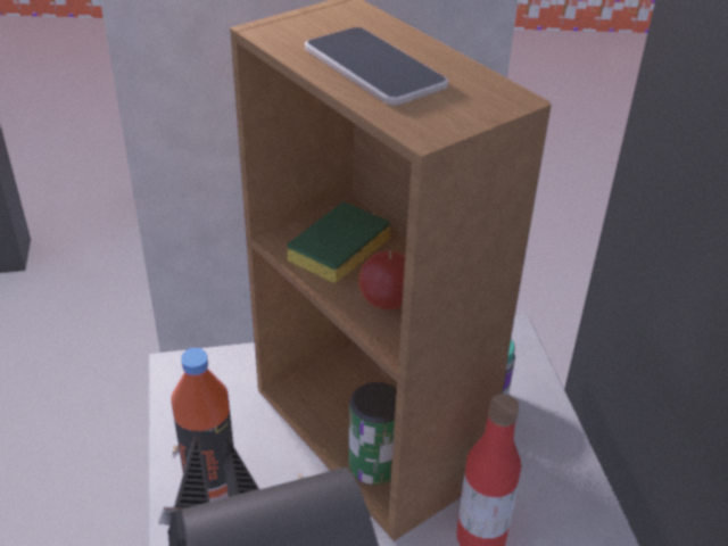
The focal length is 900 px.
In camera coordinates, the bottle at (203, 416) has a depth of 101.6 cm.
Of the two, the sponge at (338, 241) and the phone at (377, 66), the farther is the sponge.
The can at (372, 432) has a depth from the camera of 105.0 cm.
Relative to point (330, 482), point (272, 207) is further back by 48.1 cm.
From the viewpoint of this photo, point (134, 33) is 125.4 cm away.
